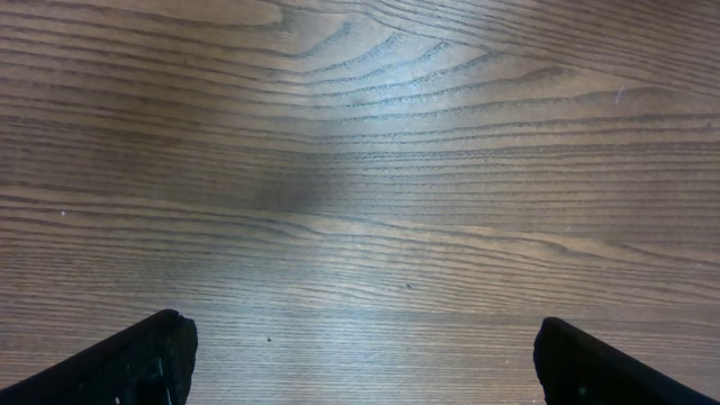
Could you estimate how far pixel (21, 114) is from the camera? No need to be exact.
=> 20 centimeters
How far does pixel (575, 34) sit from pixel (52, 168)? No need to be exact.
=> 33 centimeters
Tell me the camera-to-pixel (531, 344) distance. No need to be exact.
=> 31 centimeters
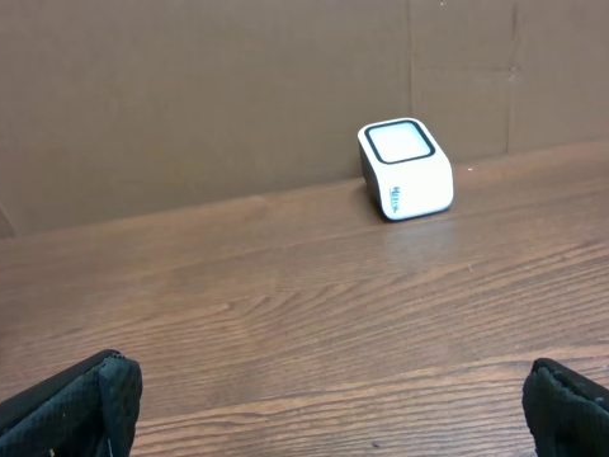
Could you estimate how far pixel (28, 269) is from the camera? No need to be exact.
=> 54 centimeters
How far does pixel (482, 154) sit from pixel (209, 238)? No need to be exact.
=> 42 centimeters
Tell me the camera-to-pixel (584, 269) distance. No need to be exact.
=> 36 centimeters
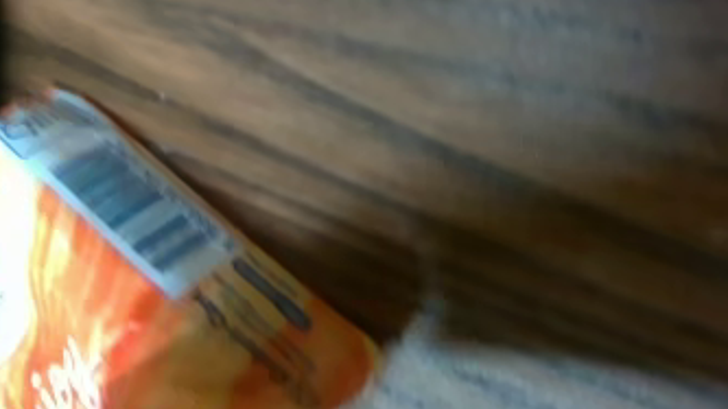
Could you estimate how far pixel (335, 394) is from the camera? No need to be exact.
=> 11 centimeters
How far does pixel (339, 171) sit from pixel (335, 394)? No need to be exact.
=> 3 centimeters
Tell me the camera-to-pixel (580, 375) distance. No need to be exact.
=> 10 centimeters
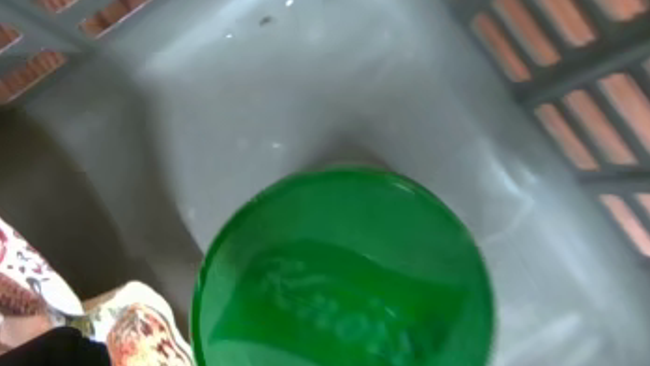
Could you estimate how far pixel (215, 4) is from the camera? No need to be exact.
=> 21 centimeters
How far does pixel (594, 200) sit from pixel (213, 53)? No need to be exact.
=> 14 centimeters
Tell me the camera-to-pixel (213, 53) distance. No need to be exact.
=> 21 centimeters
